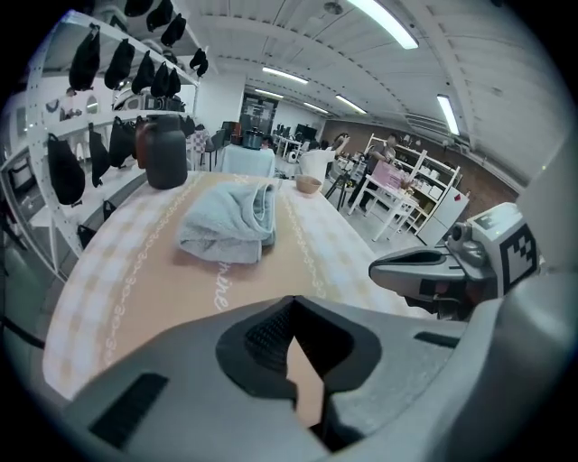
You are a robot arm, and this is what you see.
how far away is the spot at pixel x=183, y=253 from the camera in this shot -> 0.20 m
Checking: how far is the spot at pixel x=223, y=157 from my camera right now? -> 1.46 m
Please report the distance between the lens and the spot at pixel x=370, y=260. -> 0.32 m
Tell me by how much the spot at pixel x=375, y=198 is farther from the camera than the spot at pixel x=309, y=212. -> 1.95 m
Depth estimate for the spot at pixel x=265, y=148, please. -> 1.87 m
